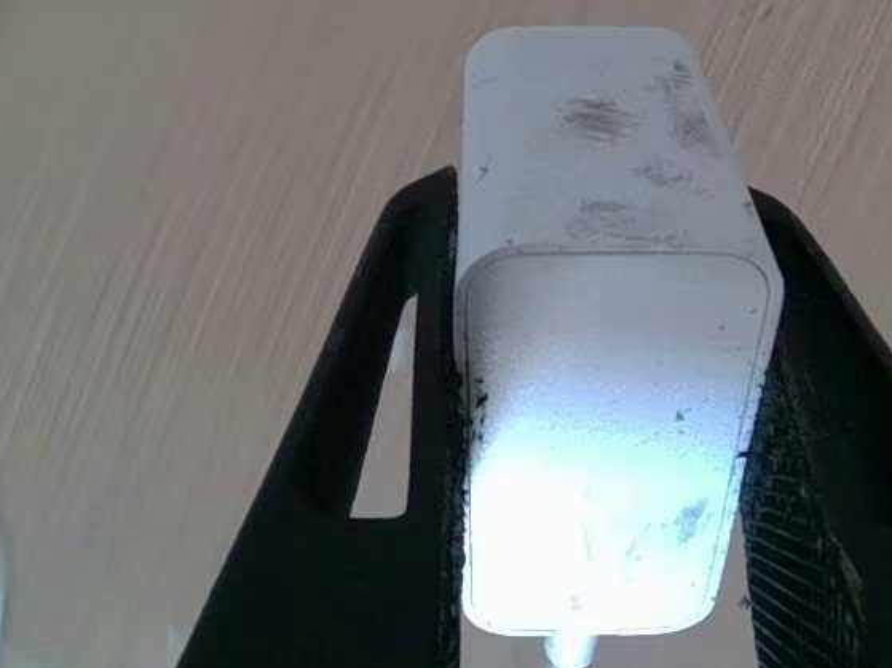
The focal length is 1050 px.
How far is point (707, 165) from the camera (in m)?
0.102
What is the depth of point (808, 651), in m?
0.083
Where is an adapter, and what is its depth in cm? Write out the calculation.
Location: (615, 356)
Endpoints: (453, 333), (774, 333)
Span in pixels = 774 − 453 = 321 px
True span ≈ 2.9 cm
Depth = focal length × true span ÷ span in pixels = 1050 × 2.9 ÷ 321 = 9.5 cm
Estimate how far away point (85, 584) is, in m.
0.318
